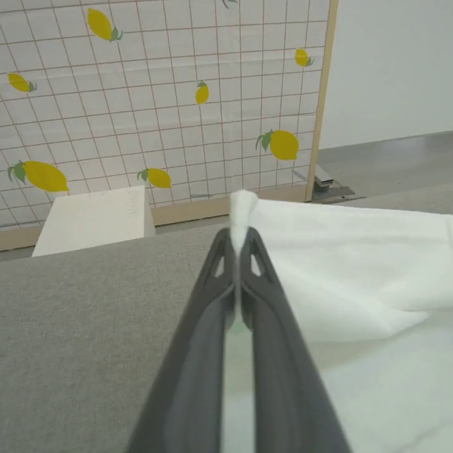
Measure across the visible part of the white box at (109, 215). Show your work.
Real span: about 23.9 cm
Edges: (43, 228), (150, 208)
Apparent span = sqrt((150 - 43)^2 + (228 - 208)^2) = 109 px
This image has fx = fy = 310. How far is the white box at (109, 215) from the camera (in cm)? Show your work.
Depth = focal length * real span / apparent span = 310 * 23.9 / 109 = 68.0 cm
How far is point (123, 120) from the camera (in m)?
0.696
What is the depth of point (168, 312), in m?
0.237
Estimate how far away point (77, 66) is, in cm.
61.2
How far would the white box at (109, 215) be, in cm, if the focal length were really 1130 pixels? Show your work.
Depth = focal length * real span / apparent span = 1130 * 23.9 / 109 = 247.8 cm
